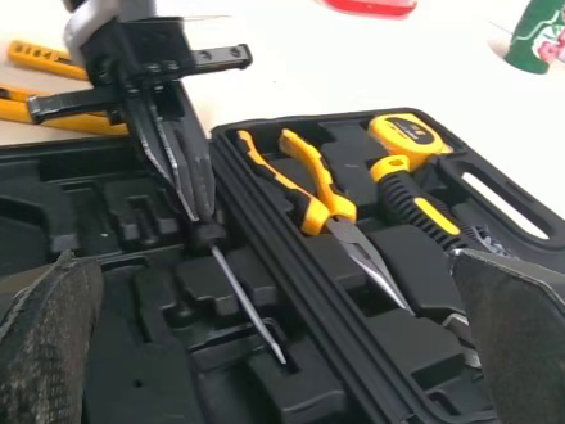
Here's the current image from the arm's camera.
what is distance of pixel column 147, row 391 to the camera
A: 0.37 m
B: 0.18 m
B
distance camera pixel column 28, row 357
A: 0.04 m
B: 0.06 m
B
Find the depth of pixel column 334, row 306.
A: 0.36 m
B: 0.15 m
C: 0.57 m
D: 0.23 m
D
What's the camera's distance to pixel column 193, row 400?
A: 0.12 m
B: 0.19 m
B
